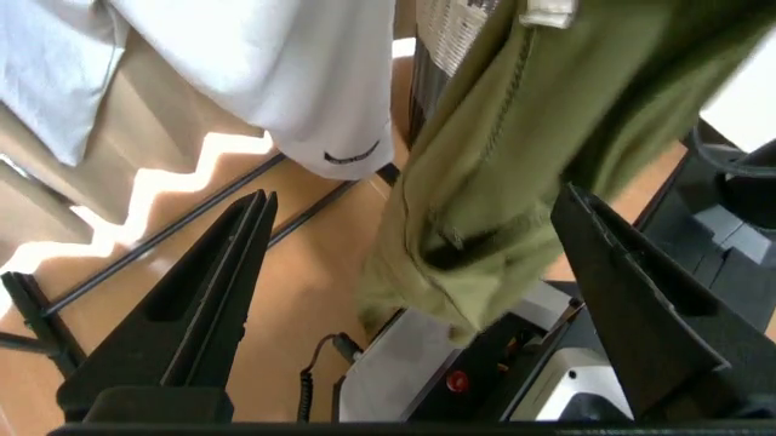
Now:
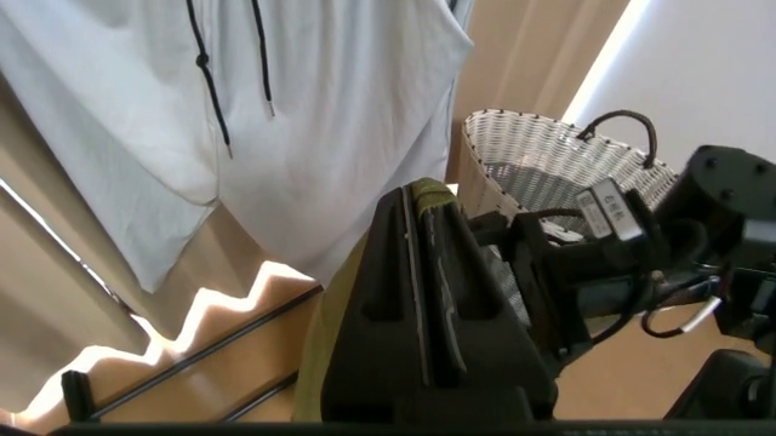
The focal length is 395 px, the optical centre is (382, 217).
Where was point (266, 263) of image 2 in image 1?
[210, 135]
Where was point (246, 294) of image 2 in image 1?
[194, 169]
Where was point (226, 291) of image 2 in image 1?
[169, 167]
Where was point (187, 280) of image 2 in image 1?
[119, 157]
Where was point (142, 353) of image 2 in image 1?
[88, 241]
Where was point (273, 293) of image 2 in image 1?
[226, 171]
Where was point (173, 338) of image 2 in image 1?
[120, 222]
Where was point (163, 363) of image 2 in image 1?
[117, 253]
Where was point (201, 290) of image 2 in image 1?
[140, 170]
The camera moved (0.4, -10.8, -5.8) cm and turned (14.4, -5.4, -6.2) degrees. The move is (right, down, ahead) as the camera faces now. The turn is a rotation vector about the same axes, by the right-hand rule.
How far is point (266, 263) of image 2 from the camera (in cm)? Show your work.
Match in image 1: (210, 135)
Lens distortion: small
Without the rotation = (210, 135) rotated by (-14.4, 5.4, 6.2) degrees = (260, 221)
Disparity in y = 221 - 263 = -42 px
Pixels from centre = 221 - 217 = 4 px
Depth = (focal length × move down - pixels from centre × move ahead) / disparity = (395 × (-10.8) - 4 × (-5.8)) / (-42) = (-4266 - (-23.2)) / (-42) = -4242.8 / (-42) = 101.0 cm
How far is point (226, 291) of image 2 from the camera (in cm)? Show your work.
Match in image 1: (169, 167)
Lens distortion: small
Without the rotation = (169, 167) rotated by (-14.4, 5.4, 6.2) degrees = (217, 247)
Disparity in y = 247 - 291 = -44 px
Pixels from centre = 247 - 217 = 30 px
Depth = (focal length × move down - pixels from centre × move ahead) / disparity = (395 × (-10.8) - 30 × (-5.8)) / (-44) = (-4266 - (-174)) / (-44) = -4092 / (-44) = 93.0 cm
